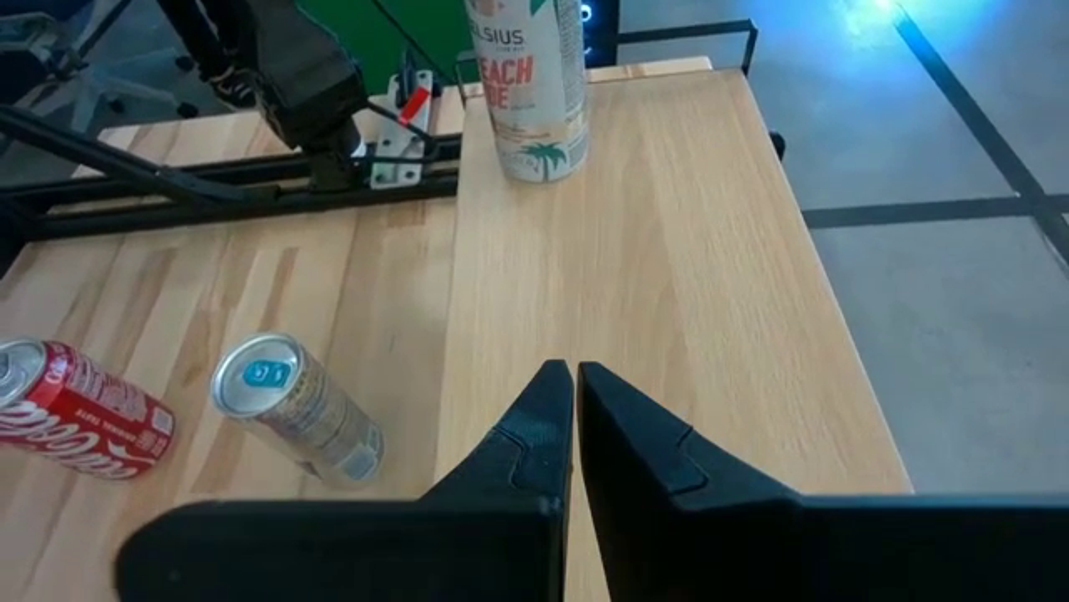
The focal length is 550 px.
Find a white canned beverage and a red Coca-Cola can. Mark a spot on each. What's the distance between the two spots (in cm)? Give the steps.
White canned beverage: pixel (525, 30), depth ≈ 25.3 cm
Red Coca-Cola can: pixel (79, 417), depth ≈ 34.9 cm
Gap in the image plane ≈ 35.4 cm
Depth gap = 34.9 - 25.3 = 9.6 cm
Distance = √(gap in the image plane² + depth gap²) = √(35.4² + 9.6²) = 36.7 cm
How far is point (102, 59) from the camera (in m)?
2.455
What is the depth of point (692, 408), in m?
0.244
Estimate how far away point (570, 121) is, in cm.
30.5
